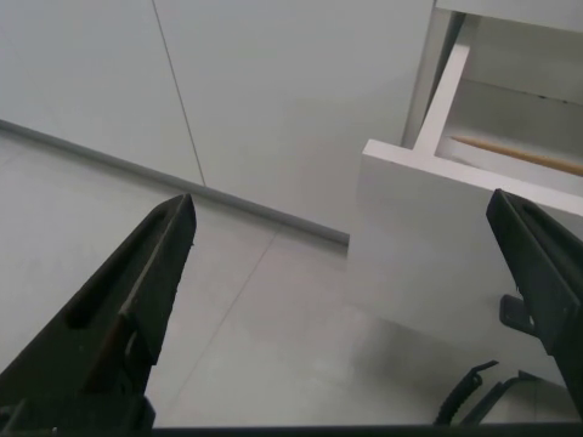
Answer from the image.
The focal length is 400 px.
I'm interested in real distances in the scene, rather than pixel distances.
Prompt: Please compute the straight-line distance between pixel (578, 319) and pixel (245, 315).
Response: about 28.7 inches

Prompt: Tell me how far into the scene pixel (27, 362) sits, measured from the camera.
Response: about 2.9 inches

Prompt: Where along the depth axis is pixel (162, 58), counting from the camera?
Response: about 25.3 inches

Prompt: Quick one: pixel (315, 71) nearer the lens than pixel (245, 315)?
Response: yep

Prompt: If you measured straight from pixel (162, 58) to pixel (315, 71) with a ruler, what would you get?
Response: about 10.2 inches

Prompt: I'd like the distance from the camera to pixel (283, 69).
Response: about 22.1 inches

